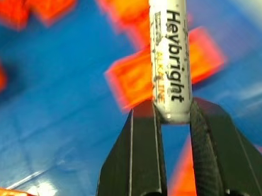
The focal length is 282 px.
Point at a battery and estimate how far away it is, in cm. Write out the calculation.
Position in the image: (171, 55)
Edge pixels: (151, 57), (188, 55)
Span in the image = √((188 − 151)² + (57 − 55)²) = 37 px
Real span ≈ 1.4 cm
Depth = focal length × real span ÷ span in the image = 282 × 1.4 ÷ 37 = 10.7 cm
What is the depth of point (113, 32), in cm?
21.9
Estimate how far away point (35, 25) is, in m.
0.23
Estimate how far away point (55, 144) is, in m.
0.18
